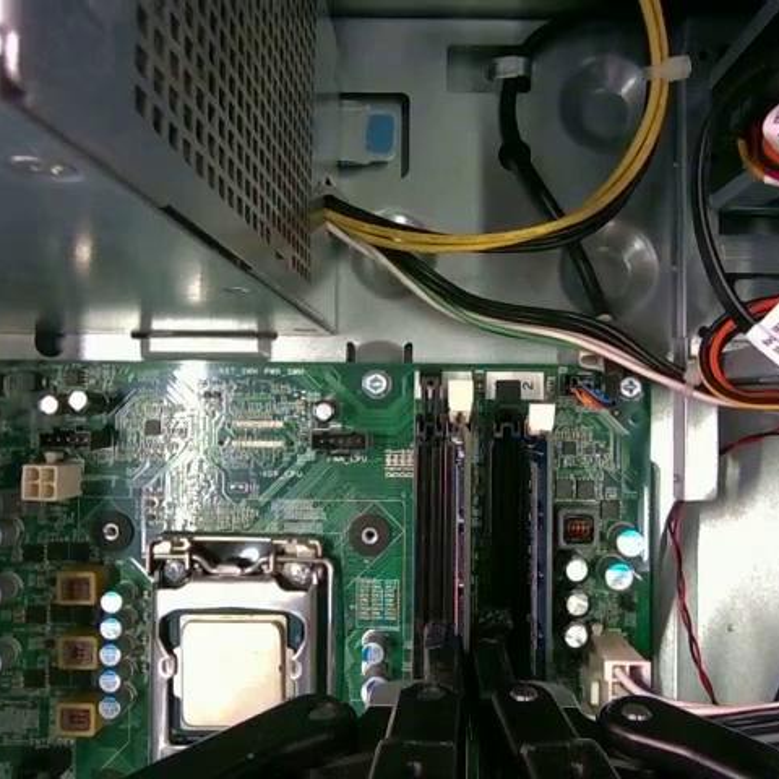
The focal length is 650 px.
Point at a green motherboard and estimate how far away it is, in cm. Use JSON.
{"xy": [49, 469], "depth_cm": 17.8}
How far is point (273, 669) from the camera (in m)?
0.179
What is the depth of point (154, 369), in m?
0.187
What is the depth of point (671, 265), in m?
0.193
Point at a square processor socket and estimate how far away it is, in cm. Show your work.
Pixel: (234, 656)
Opposite edges: (177, 671), (286, 671)
Size in the image = 286 - 177 = 109 px
Physical size: about 3.1 cm
Depth = focal length * physical size / size in the image = 650 * 3.1 / 109 = 18.5 cm
